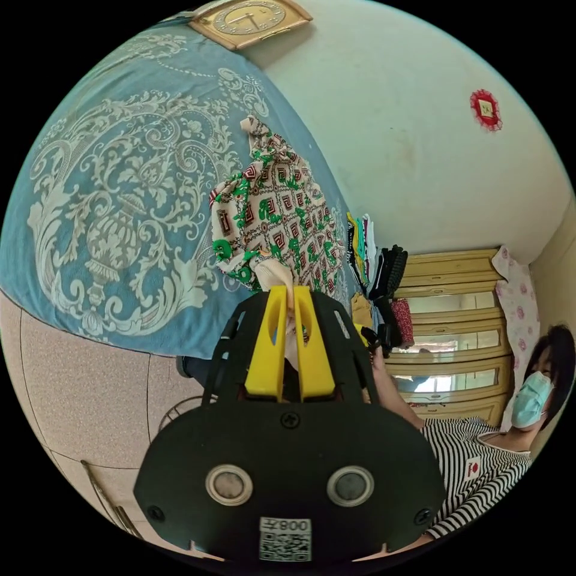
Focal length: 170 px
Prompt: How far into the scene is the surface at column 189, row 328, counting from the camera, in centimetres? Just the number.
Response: 22.1

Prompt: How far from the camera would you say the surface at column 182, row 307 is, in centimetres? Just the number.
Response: 21.2

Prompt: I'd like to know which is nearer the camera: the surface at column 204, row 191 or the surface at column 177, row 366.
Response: surface at column 204, row 191

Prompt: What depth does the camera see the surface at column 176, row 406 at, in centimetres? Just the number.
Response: 61.3

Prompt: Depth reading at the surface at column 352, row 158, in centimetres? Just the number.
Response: 84.3

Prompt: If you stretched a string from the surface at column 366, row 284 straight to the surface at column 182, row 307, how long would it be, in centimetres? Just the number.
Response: 144.6

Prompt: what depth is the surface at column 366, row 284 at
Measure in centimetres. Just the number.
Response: 139.4

